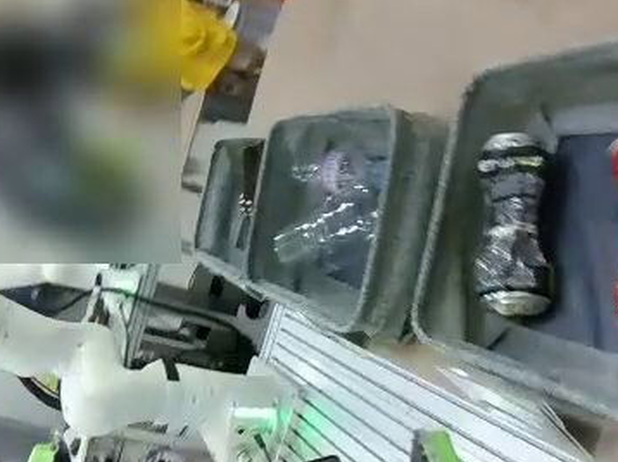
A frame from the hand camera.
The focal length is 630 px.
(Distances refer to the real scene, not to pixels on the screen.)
- How far off is point column 235, row 307 from point column 251, row 162? Tell me briefly.
- Roughly 176.4 cm in a straight line.
- i need the depth for point column 401, row 305
Tell me briefly.
- That's 58.2 cm.
- Can you tell me which is farther away, point column 251, row 162 or point column 235, row 307? Tell me briefly.
- The more distant is point column 235, row 307.
- What distance is point column 428, row 354 from the camera at? Tell me briefly.
- Depth: 58.4 cm.
